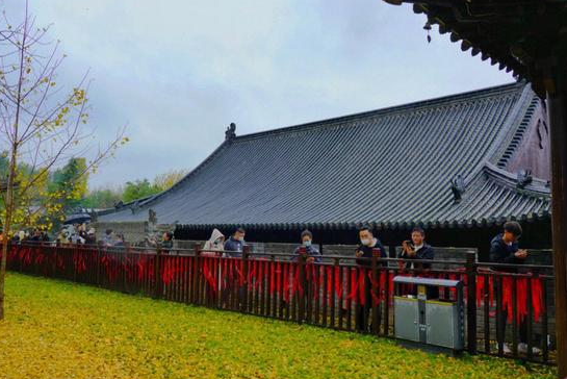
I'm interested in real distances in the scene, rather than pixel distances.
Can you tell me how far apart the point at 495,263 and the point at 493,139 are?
892 cm

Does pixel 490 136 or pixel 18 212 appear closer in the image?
pixel 18 212

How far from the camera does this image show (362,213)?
13780mm

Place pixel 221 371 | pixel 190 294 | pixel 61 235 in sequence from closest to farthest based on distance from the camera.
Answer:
pixel 221 371 → pixel 190 294 → pixel 61 235

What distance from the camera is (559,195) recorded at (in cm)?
457

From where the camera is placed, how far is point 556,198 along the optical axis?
4.60m

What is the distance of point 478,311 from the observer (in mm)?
9586

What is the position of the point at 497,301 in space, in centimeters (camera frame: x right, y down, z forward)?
(275, 143, 664)

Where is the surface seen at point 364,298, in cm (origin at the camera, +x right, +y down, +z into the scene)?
(127, 170, 807)

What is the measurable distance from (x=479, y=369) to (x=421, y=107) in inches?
525

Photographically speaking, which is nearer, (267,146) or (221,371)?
(221,371)

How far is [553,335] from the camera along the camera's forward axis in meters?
8.00

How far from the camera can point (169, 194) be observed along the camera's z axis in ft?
81.0

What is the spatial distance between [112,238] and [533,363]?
17.1 metres

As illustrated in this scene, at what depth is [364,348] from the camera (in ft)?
23.4

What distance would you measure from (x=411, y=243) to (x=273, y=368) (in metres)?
7.01

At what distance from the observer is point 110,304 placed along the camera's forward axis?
1110 cm

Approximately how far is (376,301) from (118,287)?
8.10 meters

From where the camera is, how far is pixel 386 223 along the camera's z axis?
500 inches

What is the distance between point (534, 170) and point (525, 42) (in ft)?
39.6

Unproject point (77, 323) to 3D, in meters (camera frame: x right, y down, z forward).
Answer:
(-3.55, 2.30, 8.86)

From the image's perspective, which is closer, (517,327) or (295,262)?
(517,327)

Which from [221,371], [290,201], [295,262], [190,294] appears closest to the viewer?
[221,371]
